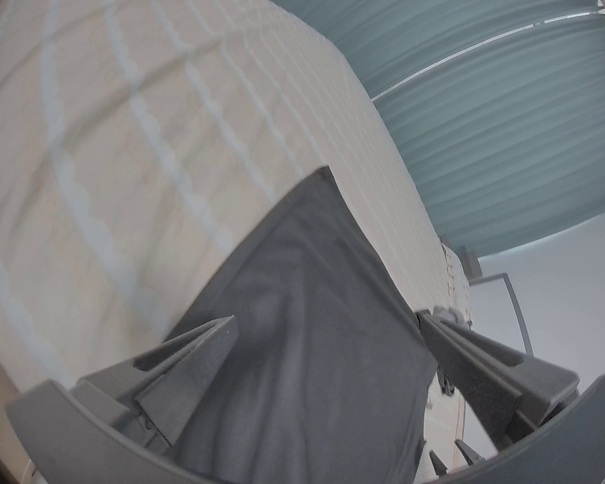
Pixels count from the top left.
Depth to the surface at 176,124, please. [cm] 14.6
depth check: the surface at 273,399 vs the surface at 428,197, which is farther surface at 428,197
How far is the surface at 273,399 from the surface at 267,91 in cm? 36.6
Find the distance between the surface at 176,124 and the surface at 428,197. [cm] 171.0
